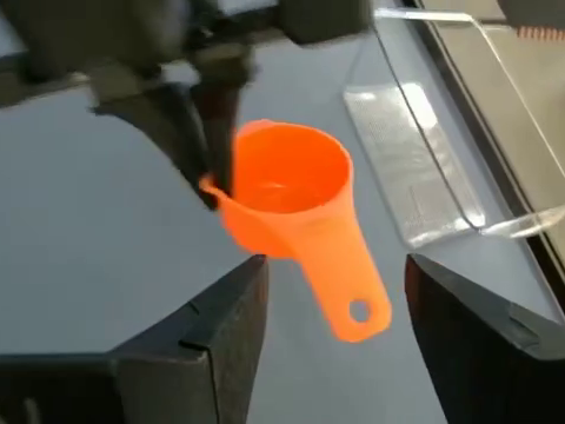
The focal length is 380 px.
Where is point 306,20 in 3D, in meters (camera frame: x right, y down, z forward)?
(0.009, -0.071, 0.143)

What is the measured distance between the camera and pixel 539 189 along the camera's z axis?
449 millimetres

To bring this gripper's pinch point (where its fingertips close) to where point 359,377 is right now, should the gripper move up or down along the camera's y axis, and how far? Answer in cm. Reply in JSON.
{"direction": "down", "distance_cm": 11.9}

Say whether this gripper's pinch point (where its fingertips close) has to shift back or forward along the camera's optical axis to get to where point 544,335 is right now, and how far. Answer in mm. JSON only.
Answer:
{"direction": "back", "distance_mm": 46}

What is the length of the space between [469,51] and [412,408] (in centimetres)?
45.6

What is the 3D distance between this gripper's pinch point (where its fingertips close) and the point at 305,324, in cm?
22.8

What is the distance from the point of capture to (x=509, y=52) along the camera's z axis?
1.948m

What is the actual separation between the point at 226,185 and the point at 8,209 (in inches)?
8.11

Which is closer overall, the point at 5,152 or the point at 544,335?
the point at 544,335

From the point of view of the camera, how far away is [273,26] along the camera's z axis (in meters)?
0.157

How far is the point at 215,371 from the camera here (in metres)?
0.062

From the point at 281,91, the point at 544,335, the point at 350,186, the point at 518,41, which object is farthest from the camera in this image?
the point at 518,41

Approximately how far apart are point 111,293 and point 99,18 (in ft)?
0.737

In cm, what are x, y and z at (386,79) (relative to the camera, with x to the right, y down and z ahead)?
(12.8, -16.2, 46.5)

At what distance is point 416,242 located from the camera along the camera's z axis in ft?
1.259

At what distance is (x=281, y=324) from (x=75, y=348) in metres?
0.148

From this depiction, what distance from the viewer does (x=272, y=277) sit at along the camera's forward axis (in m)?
0.332

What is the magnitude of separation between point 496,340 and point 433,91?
477 mm

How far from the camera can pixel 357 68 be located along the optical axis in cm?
45.9

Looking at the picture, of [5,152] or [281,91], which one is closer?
[5,152]

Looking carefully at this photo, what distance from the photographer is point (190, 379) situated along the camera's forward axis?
5.2 cm

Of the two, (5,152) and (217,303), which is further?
(5,152)

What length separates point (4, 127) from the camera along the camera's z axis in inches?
12.86

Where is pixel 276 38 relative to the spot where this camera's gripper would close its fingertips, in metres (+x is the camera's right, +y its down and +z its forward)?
(-0.021, -0.091, 0.053)

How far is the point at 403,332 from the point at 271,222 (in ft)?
0.752

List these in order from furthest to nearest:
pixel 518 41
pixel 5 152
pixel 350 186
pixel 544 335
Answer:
pixel 518 41 > pixel 5 152 > pixel 350 186 > pixel 544 335

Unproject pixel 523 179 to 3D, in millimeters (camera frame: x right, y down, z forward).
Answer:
(297, -40, 454)
